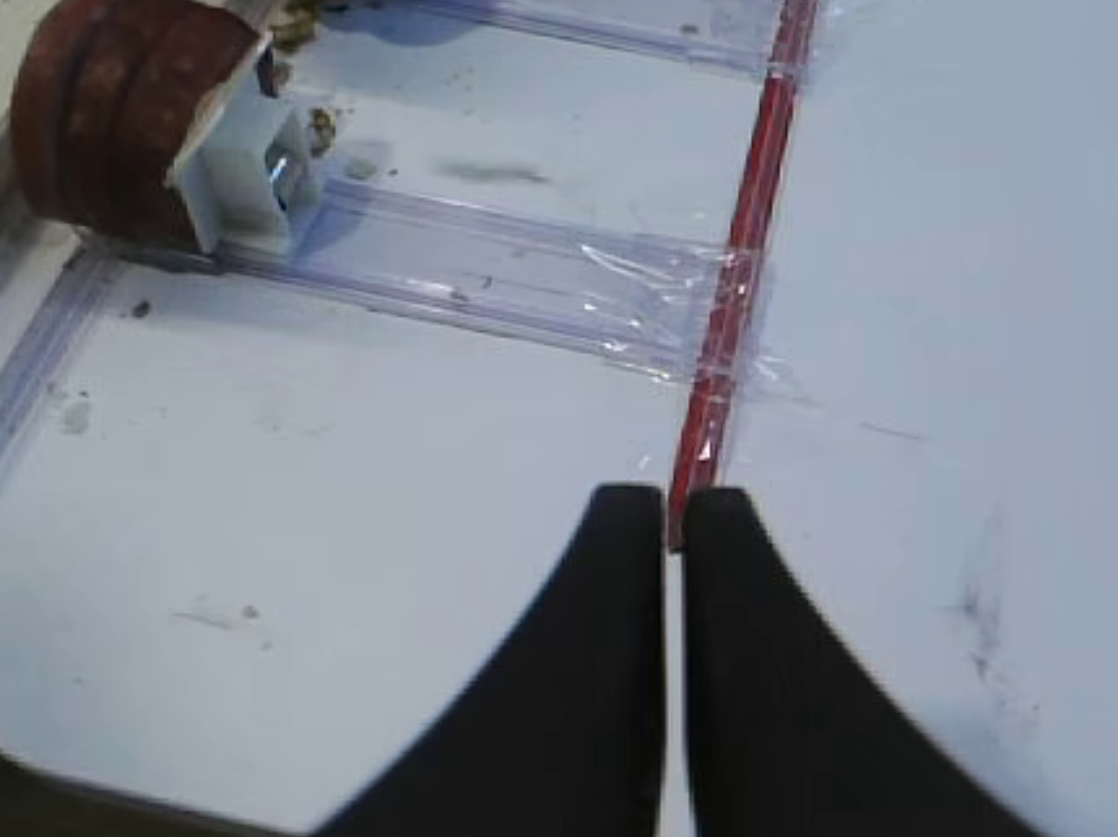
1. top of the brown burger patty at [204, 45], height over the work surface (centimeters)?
5.8 cm.
